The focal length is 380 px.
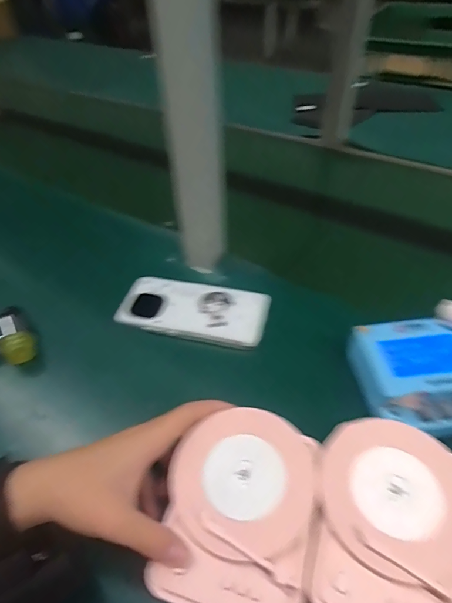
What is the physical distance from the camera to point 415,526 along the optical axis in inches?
9.61

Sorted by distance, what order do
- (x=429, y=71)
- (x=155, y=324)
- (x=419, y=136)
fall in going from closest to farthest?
(x=155, y=324) → (x=419, y=136) → (x=429, y=71)

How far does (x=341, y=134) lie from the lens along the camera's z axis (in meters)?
0.740

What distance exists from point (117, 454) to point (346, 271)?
0.464 metres

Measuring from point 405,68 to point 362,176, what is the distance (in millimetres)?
591

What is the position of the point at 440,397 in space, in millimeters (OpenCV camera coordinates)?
(178, 79, 312)

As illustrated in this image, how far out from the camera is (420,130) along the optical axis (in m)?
0.863

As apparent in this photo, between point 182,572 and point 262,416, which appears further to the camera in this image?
point 262,416

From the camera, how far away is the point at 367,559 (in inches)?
9.27

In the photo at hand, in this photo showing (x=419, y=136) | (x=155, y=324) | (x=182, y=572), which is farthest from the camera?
(x=419, y=136)

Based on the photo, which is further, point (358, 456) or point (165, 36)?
point (165, 36)

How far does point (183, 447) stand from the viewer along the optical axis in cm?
28.4

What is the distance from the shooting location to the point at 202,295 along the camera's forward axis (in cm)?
44.7

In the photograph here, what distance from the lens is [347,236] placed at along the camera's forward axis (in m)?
0.598

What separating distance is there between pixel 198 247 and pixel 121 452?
0.281 meters

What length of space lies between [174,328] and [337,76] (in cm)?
55.3

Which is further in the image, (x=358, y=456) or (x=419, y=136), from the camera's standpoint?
(x=419, y=136)

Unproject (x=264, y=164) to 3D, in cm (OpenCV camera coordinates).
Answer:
(7.5, -26.6, 73.1)

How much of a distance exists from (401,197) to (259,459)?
80.5 cm

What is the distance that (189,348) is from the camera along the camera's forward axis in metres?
0.530

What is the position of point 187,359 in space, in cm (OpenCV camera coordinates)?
(-5.4, 8.3, 53.3)

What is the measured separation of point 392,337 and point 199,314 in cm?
20.1

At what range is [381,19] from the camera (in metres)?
1.340
